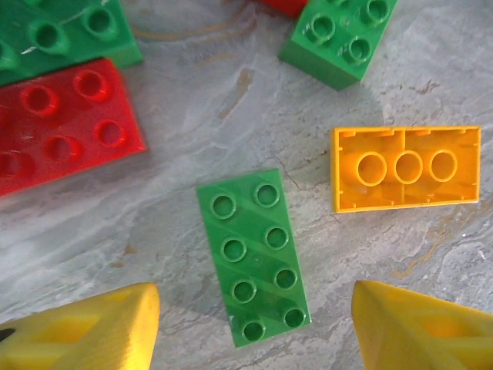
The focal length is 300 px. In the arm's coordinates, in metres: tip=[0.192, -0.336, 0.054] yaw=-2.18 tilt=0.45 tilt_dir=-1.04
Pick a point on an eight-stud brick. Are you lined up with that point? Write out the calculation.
Eight-stud brick: at (254, 258)
Spot straight below the gripper: (244, 279)
Offset right in the picture ≈ 0.004 m
Offset up in the picture ≈ 0.008 m
Picture right, in the arm's axes = (cos(yaw), sin(yaw)) = (cos(-2.18), sin(-2.18)) = (-0.572, -0.820)
Picture up, in the arm's axes = (-sin(yaw), cos(yaw)) = (0.820, -0.572)
Move = offset right × picture right + offset up × picture up = 0.004 × (-0.572, -0.820) + 0.008 × (0.820, -0.572) = (0.004, -0.008) m
Target = tip + move = (0.192, -0.336) + (0.004, -0.008) = (0.196, -0.344) m
Distance to move = √(0.004² + (-0.008)²) = 0.009 m
Lined up (within 0.02 m)? 0.009 < 0.02, so yes
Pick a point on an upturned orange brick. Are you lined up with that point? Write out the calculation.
Upturned orange brick: at (406, 168)
Spot straight below the gripper: (244, 279)
Offset right in the picture ≈ 0.067 m
Offset up in the picture ≈ 0.040 m
Picture right, in the arm's axes = (cos(yaw), sin(yaw)) = (cos(-2.18), sin(-2.18)) = (-0.572, -0.820)
Picture up, in the arm's axes = (-sin(yaw), cos(yaw)) = (0.820, -0.572)
Move = offset right × picture right + offset up × picture up = 0.067 × (-0.572, -0.820) + 0.040 × (0.820, -0.572) = (-0.006, -0.078) m
Target = tip + move = (0.192, -0.336) + (-0.006, -0.078) = (0.186, -0.414) m
Distance to move = √((-0.006)² + (-0.078)²) = 0.078 m
Lined up (within 0.02 m)? 0.078 ≥ 0.02, so no
